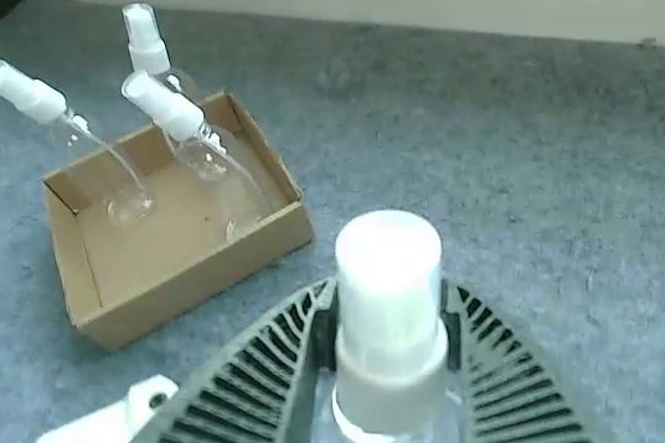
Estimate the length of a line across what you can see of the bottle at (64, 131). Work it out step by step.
Real size ≈ 14.8 cm
Edge pixels: (2, 61), (142, 217)
Size in the image = √((142 - 2)² + (217 - 61)²) = 210 px
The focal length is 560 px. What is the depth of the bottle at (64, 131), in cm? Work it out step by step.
Distance = focal length · real size / size in the image = 560 · 14.8 / 210 = 39.5 cm
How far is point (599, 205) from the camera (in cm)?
38.4
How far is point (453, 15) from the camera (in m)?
0.522
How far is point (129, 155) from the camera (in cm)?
43.4
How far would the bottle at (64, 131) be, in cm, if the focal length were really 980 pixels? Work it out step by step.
Distance = focal length · real size / size in the image = 980 · 14.8 / 210 = 69.1 cm
